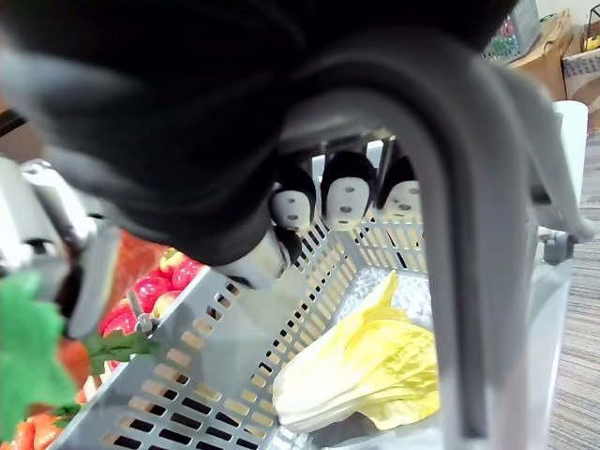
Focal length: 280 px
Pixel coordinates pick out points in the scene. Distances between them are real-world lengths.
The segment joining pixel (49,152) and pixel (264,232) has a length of 5 centimeters.
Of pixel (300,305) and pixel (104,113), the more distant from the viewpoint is pixel (300,305).
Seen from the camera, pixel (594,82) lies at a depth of 89 centimeters.
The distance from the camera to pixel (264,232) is 9 centimeters.
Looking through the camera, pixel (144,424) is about 23 centimeters away.
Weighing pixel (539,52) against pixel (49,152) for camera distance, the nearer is pixel (49,152).
